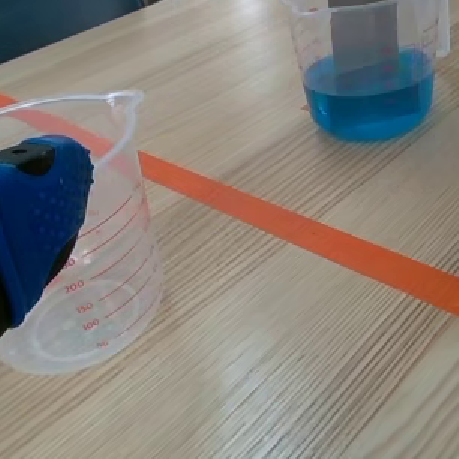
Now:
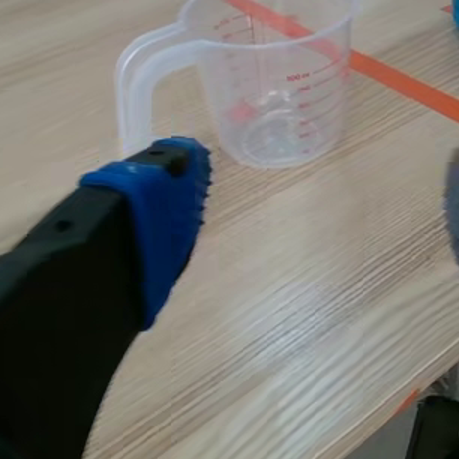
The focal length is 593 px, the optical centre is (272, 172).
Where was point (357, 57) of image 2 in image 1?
[199, 183]
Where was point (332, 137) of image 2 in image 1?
[147, 311]
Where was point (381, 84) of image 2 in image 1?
[226, 216]
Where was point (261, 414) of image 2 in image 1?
out of view
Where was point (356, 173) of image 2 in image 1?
[181, 362]
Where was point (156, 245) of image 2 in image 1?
on the gripper
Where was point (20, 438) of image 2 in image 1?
on the gripper
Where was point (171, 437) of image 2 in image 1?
out of view
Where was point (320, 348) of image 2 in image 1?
out of view
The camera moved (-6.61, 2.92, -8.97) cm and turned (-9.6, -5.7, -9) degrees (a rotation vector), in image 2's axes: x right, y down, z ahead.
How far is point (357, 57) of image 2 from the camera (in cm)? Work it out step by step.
In image 1: (199, 183)
Lens distortion: small
Without the rotation = (199, 183) rotated by (9.6, 5.7, 9) degrees = (265, 77)
Disparity in x = 265 - 357 = -92 px
Pixels from centre = 265 - 272 = -7 px
Depth = (focal length × move right - pixels from centre × move ahead) / disparity = (593 × (-6.61) - (-7) × (-8.97)) / (-92) = (-3919.73 - 62.79) / (-92) = -3982.52 / (-92) = 43.3 cm
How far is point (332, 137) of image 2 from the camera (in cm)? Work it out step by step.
In image 1: (147, 311)
Lens distortion: small
Without the rotation = (147, 311) rotated by (9.6, 5.7, 9) degrees = (198, 192)
Disparity in x = 198 - 332 = -134 px
Pixels from centre = 198 - 272 = -74 px
Depth = (focal length × move right - pixels from centre × move ahead) / disparity = (593 × (-6.61) - (-74) × (-8.97)) / (-134) = (-3919.73 - 663.78) / (-134) = -4583.51 / (-134) = 34.2 cm
